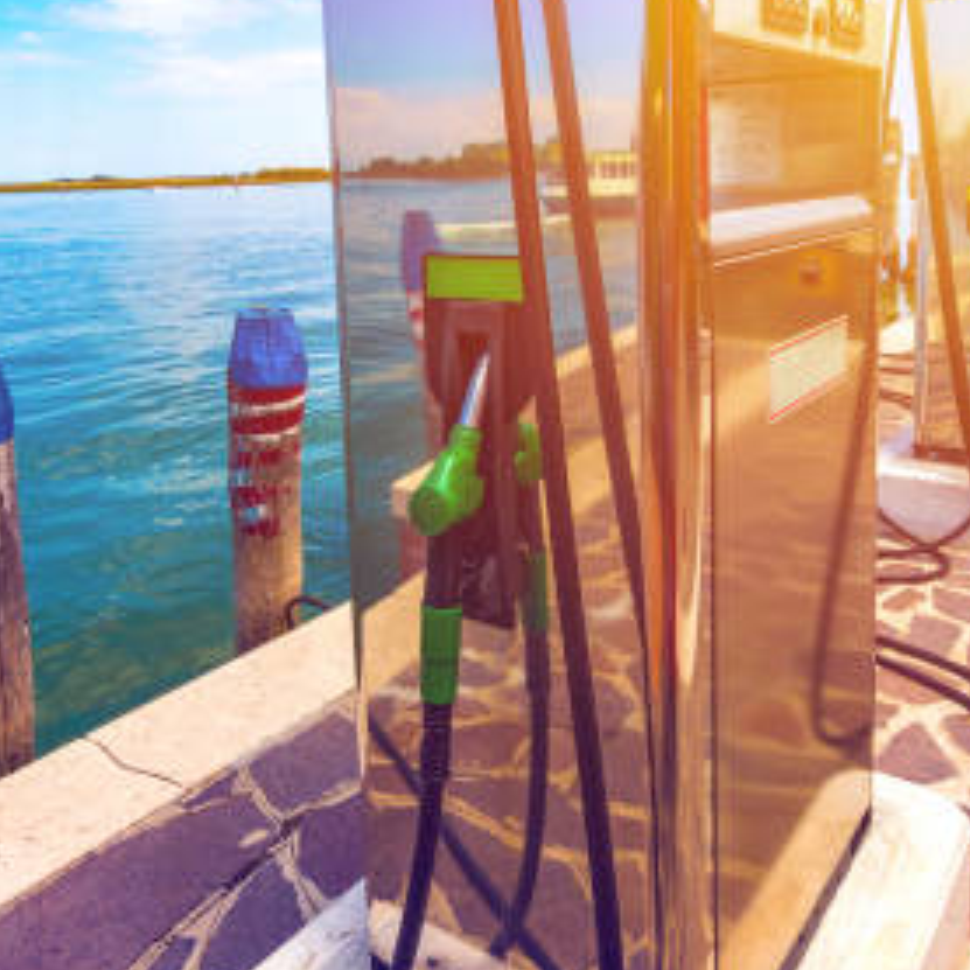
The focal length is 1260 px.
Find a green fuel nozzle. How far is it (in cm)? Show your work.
Location: (453, 467)
Edge pixels: (432, 537), (488, 355)
Size in the image = √((488 − 432)² + (537 − 355)²) = 190 px
Physical size ≈ 19.1 cm
Distance from the camera = focal length × physical size ÷ size in the image = 1260 × 19.1 ÷ 190 = 126.7 cm
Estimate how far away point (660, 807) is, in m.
1.293
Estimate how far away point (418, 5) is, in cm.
133.2
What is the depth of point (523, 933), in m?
1.462
